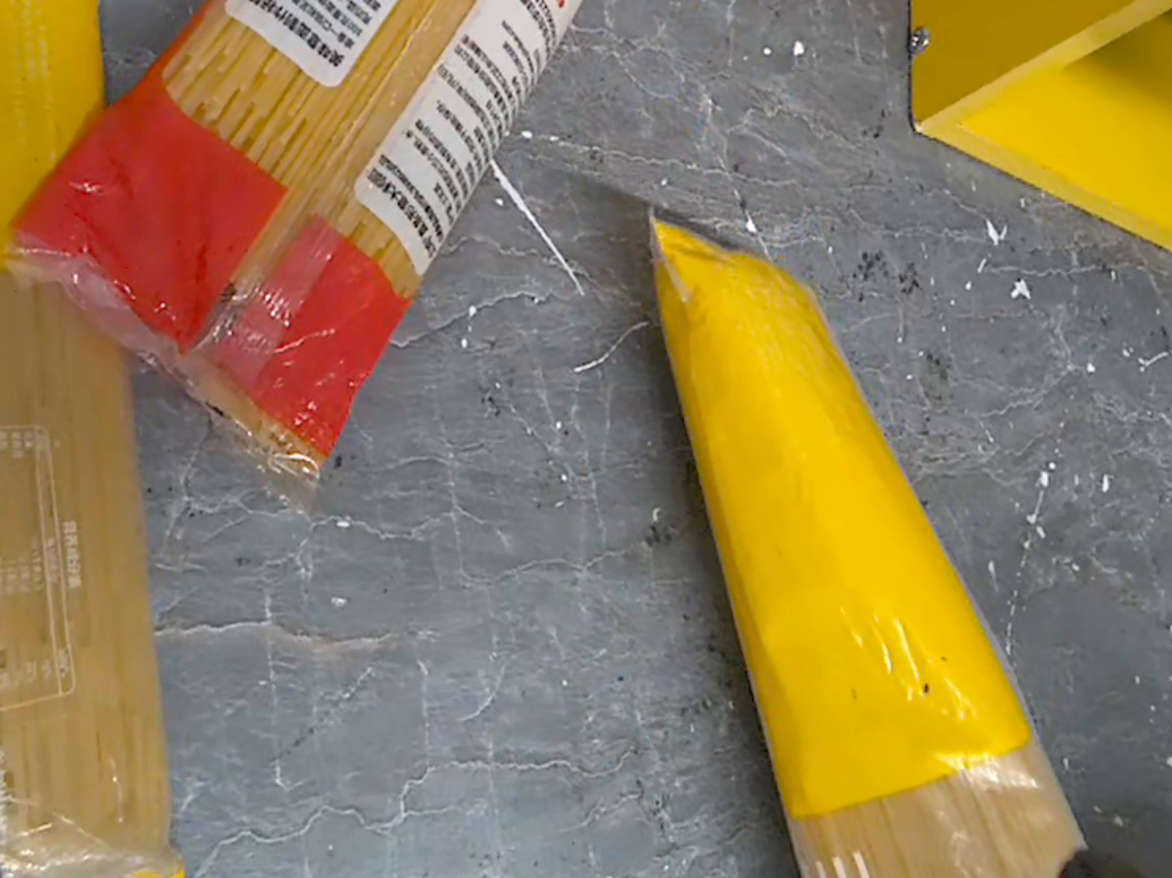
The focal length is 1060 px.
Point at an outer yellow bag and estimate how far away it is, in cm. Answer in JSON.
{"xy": [932, 823], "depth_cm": 27.5}
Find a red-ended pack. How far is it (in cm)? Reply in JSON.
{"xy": [247, 210], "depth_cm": 26.2}
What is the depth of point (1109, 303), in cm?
45.9
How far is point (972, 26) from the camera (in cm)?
40.8
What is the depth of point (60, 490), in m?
0.233
